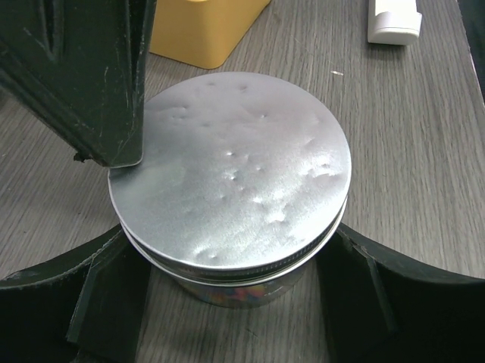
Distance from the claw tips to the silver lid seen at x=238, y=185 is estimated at 6.0 cm.
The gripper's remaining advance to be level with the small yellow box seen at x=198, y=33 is 11.9 cm.
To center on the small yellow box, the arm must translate left.
